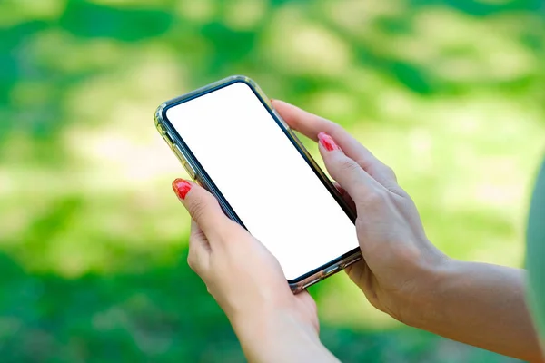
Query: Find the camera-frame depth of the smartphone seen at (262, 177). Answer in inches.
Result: The depth is 27.1 inches.
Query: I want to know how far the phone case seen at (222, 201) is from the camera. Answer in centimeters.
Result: About 66.4 centimeters from the camera.
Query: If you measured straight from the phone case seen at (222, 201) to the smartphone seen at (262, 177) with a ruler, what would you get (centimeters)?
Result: Roughly 3.9 centimeters.
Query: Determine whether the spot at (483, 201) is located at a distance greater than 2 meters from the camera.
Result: No
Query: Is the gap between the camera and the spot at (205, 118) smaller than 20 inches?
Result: No
